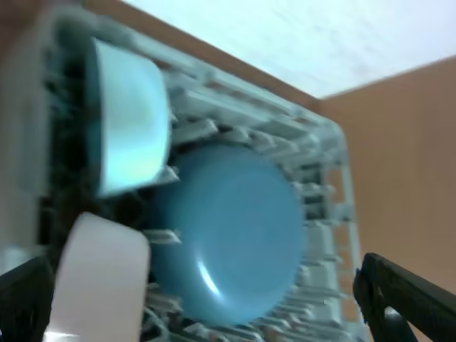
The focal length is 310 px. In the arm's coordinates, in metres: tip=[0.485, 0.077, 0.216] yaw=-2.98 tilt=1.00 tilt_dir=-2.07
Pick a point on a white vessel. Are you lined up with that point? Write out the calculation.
White vessel: pixel (99, 279)
Going straight down, the gripper lands at: (65, 273)
Error right in the image ≈ 0.020 m
Error up in the image ≈ -0.003 m
Image right, in the arm's axes = (cos(yaw), sin(yaw)) = (cos(-2.98), sin(-2.98)) = (-0.987, -0.161)
Image up, in the arm's axes = (-sin(yaw), cos(yaw)) = (0.161, -0.987)
Move = error right × image right + error up × image up = 0.020 × (-0.987, -0.161) + (-0.003) × (0.161, -0.987) = (-0.020, 0.000) m
Target = tip + move = (0.485, 0.077) + (-0.020, 0.000) = (0.465, 0.077) m
Length of the move = √((-0.020)² + 0.000²) = 0.02000 m
Lined up (within 0.02 m)? 0.02000 ≥ 0.02, so no
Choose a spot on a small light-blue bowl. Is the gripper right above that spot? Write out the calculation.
Small light-blue bowl: pixel (127, 118)
Going straight down, the gripper lands at: (65, 273)
Error right in the image ≈ 0.019 m
Error up in the image ≈ 0.093 m
Image right, in the arm's axes = (cos(yaw), sin(yaw)) = (cos(-2.98), sin(-2.98)) = (-0.987, -0.161)
Image up, in the arm's axes = (-sin(yaw), cos(yaw)) = (0.161, -0.987)
Move = error right × image right + error up × image up = 0.019 × (-0.987, -0.161) + 0.093 × (0.161, -0.987) = (-0.004, -0.095) m
Target = tip + move = (0.485, 0.077) + (-0.004, -0.095) = (0.481, -0.018) m
Length of the move = √((-0.004)² + (-0.095)²) = 0.095 m
Lined up (within 0.02 m)? 0.095 ≥ 0.02, so no
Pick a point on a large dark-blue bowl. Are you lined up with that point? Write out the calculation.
Large dark-blue bowl: pixel (226, 238)
Going straight down, the gripper lands at: (65, 273)
Error right in the image ≈ 0.150 m
Error up in the image ≈ 0.028 m
Image right, in the arm's axes = (cos(yaw), sin(yaw)) = (cos(-2.98), sin(-2.98)) = (-0.987, -0.161)
Image up, in the arm's axes = (-sin(yaw), cos(yaw)) = (0.161, -0.987)
Move = error right × image right + error up × image up = 0.150 × (-0.987, -0.161) + 0.028 × (0.161, -0.987) = (-0.144, -0.052) m
Target = tip + move = (0.485, 0.077) + (-0.144, -0.052) = (0.341, 0.025) m
Length of the move = √((-0.144)² + (-0.052)²) = 0.153 m
Lined up (within 0.02 m)? 0.153 ≥ 0.02, so no
